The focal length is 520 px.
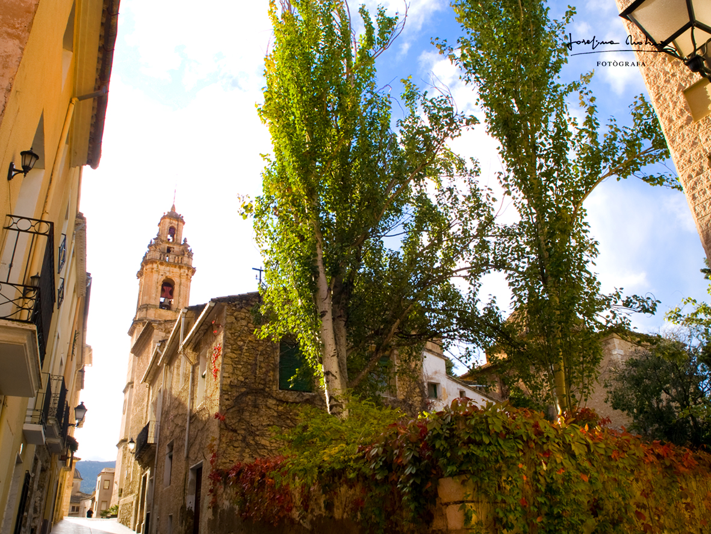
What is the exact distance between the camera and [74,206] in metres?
10.7

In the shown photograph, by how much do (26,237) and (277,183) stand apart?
5.29 m

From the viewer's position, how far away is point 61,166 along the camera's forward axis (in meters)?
7.39

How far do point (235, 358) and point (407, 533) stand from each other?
8781mm

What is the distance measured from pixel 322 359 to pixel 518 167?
4.85 meters

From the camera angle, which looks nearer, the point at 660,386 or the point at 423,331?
the point at 423,331

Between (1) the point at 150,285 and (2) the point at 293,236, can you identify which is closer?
(2) the point at 293,236

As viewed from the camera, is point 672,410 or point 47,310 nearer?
point 47,310

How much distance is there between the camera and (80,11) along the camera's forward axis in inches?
270

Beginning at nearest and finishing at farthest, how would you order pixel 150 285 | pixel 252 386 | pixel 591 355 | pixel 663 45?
1. pixel 663 45
2. pixel 591 355
3. pixel 252 386
4. pixel 150 285

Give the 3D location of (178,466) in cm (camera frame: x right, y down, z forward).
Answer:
(-521, 586, 1519)

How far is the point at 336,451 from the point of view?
652 cm

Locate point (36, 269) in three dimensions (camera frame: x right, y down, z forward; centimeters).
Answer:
(-381, 3, 615)

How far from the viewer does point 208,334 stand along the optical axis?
14.6 m

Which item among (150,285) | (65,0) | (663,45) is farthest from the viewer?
(150,285)

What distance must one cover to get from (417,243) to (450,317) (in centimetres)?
175

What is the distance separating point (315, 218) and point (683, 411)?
7.66 metres

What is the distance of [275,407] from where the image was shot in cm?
1300

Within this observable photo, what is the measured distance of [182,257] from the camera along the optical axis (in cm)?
4078

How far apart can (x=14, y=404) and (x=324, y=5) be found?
9359mm

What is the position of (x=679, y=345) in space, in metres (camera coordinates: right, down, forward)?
(8.10, 1.96, 12.87)

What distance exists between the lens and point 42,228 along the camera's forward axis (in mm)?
6164

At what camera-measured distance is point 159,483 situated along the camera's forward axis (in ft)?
57.5
